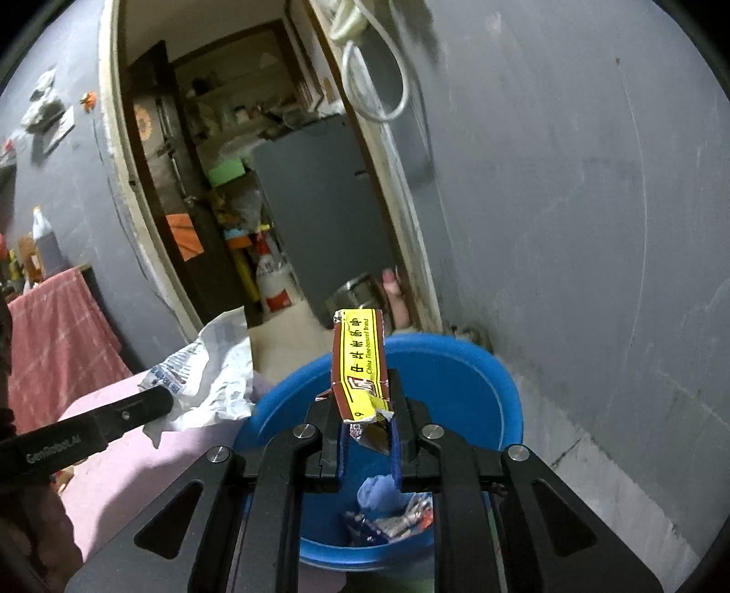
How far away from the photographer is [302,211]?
103.9cm

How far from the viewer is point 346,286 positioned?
3.466 feet

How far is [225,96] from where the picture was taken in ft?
4.656

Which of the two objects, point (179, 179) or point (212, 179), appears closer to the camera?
point (179, 179)

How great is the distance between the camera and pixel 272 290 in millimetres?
1618

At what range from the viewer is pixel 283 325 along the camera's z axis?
1474mm

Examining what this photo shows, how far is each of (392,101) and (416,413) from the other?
786 millimetres

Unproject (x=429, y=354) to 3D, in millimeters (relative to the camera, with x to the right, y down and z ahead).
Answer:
(76, 57, 309)

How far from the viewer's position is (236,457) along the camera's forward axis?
68mm

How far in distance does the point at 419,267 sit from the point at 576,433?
651 mm

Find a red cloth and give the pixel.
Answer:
(59, 337)

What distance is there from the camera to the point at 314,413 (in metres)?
0.093

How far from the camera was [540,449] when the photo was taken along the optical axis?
479 millimetres

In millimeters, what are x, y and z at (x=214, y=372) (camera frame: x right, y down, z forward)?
(-98, 46, 164)

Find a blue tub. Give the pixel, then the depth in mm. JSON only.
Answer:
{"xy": [479, 378], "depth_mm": 246}

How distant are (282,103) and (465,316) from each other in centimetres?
184.7

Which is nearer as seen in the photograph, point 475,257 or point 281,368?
point 475,257

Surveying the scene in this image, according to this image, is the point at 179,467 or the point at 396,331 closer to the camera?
the point at 179,467

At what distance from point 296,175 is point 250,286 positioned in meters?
0.838
